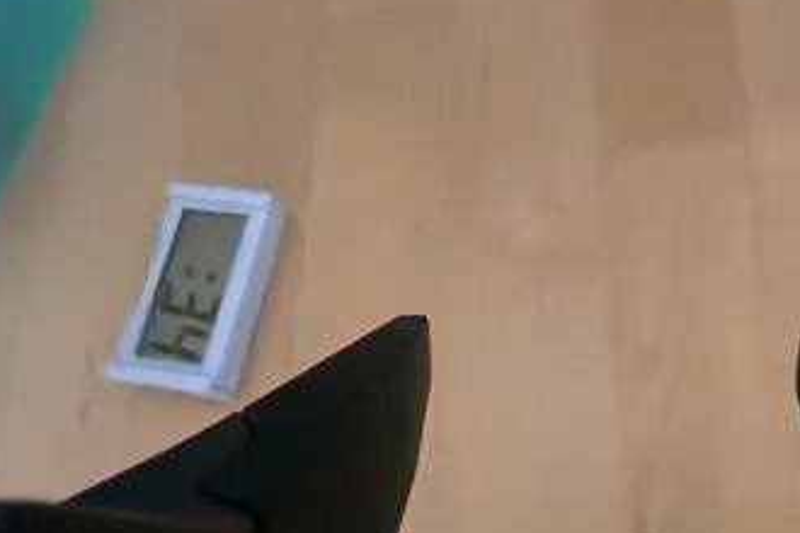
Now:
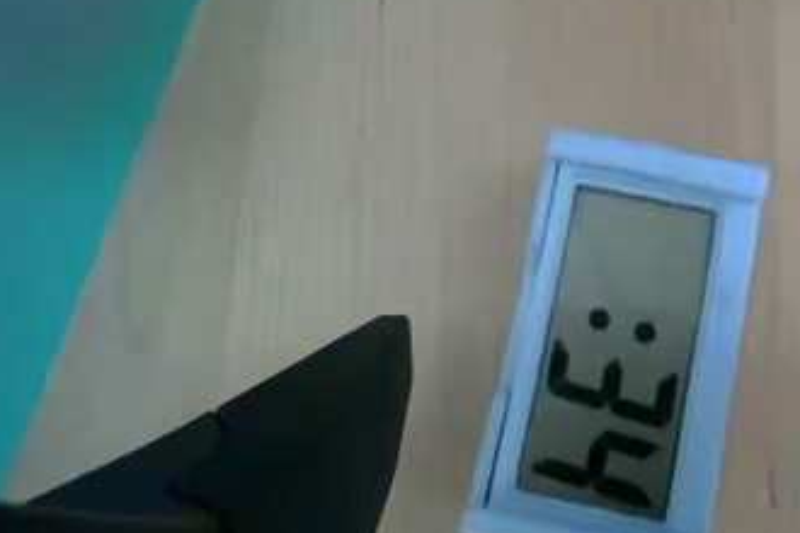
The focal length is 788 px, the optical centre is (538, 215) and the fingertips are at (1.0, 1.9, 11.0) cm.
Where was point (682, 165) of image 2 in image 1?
[233, 194]
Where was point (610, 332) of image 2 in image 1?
[195, 279]
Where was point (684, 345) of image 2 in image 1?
[227, 282]
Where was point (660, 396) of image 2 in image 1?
[212, 308]
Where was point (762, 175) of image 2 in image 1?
[269, 195]
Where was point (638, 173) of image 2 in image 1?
[211, 200]
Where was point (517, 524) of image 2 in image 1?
[132, 370]
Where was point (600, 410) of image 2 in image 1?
[183, 317]
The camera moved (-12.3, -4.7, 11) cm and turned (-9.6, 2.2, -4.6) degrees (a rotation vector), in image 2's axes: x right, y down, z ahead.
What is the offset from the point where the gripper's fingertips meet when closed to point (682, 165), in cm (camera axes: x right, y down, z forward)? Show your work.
In image 1: (233, 194)
Lens distortion: small
Without the rotation = (233, 194) rotated by (9.6, -2.2, 4.6) degrees = (199, 32)
Shift in x = 199 - 682 = -483 px
Pixels from centre = 199 - 538 = -339 px
Depth = (focal length * move right - pixels from centre * move ahead) / shift = (788 * (-12.3) - (-339) * 11) / (-483) = (-9692.4 - (-3729)) / (-483) = -5963.4 / (-483) = 12.3 cm
Right of the camera = (x - centre x) * depth / focal length = (682 - 538) * 12.3 / 788 = 2.2 cm
Down from the camera = (y - centre y) * depth / focal length = (165 - 215) * 12.3 / 788 = -0.8 cm
From the fingertips = (right, down, depth) - fingertips = (2.2, -0.8, 12.3) - (1.0, 1.9, 11.0) = (1.2, -2.7, 1.3) cm
Would the fingertips close on that exact spot? no
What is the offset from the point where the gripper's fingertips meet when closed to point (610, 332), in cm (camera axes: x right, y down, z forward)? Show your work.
In image 1: (195, 279)
Lens distortion: small
Without the rotation = (195, 279) rotated by (9.6, -2.2, 4.6) degrees = (158, 117)
Shift in x = 158 - 610 = -452 px
Pixels from centre = 158 - 538 = -380 px
Depth = (focal length * move right - pixels from centre * move ahead) / shift = (788 * (-12.3) - (-380) * 11) / (-452) = (-9692.4 - (-4180)) / (-452) = -5512.4 / (-452) = 12.2 cm
Right of the camera = (x - centre x) * depth / focal length = (610 - 538) * 12.2 / 788 = 1.1 cm
Down from the camera = (y - centre y) * depth / focal length = (332 - 215) * 12.2 / 788 = 1.8 cm
From the fingertips = (right, down, depth) - fingertips = (1.1, 1.8, 12.2) - (1.0, 1.9, 11.0) = (0.1, -0.1, 1.2) cm
Would the fingertips close on that exact spot? maybe
